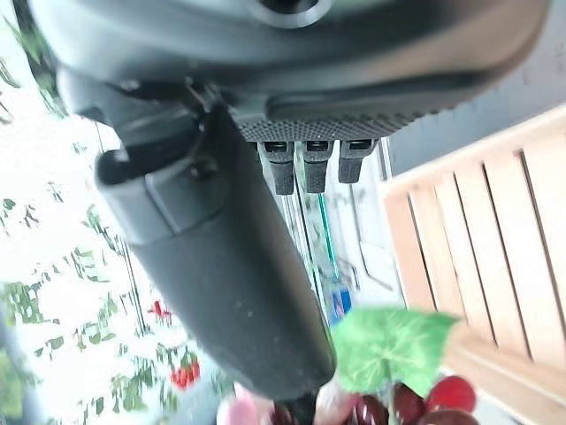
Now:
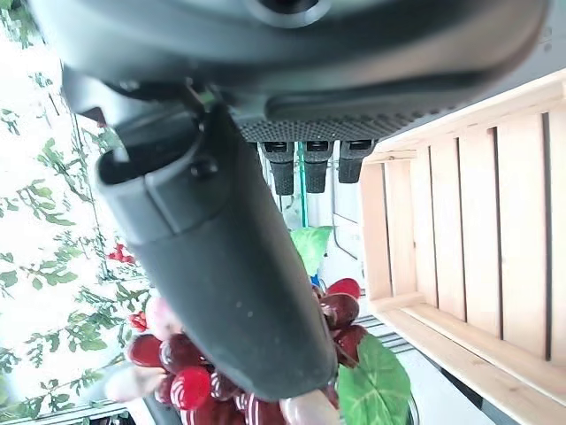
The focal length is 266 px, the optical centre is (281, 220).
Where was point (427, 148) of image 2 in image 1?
[452, 173]
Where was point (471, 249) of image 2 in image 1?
[521, 275]
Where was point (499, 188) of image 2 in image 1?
[538, 208]
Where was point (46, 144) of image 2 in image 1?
[88, 210]
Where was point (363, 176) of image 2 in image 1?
[389, 209]
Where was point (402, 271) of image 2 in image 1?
[448, 303]
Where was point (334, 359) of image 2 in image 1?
on the gripper
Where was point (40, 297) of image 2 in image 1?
[84, 358]
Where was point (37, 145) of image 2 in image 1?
[79, 213]
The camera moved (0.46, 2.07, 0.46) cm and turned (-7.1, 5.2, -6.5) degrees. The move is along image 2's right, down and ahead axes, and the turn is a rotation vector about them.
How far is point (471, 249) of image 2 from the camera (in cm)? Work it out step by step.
Match in image 1: (521, 275)
Lens distortion: small
With the camera's turn undone = (521, 275) rotated by (7.1, -5.2, 6.5) degrees = (471, 262)
Shift in y = 262 - 249 = 13 px
Pixels from centre = 262 - 220 = 42 px
Depth = (focal length × move down - pixels from centre × move ahead) / shift = (266 × 2.07 - 42 × 0.46) / 13 = (550.62 - 19.32) / 13 = 531.3 / 13 = 40.9 cm
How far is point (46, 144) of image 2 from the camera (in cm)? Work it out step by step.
Match in image 1: (88, 210)
Lens distortion: small
With the camera's turn undone = (88, 210) rotated by (7.1, -5.2, 6.5) degrees = (49, 149)
Shift in y = 149 - 144 = 5 px, too small to triangulate
Estimated depth ≈ 90.4 cm
